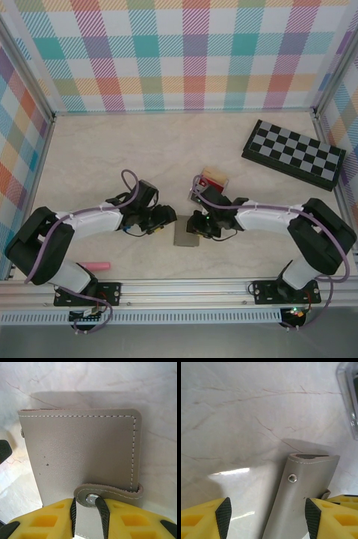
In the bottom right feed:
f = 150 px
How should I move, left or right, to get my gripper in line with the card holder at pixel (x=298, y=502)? For the card holder at pixel (x=298, y=502), it's right.
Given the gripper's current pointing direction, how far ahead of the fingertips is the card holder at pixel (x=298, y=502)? It's 2cm.
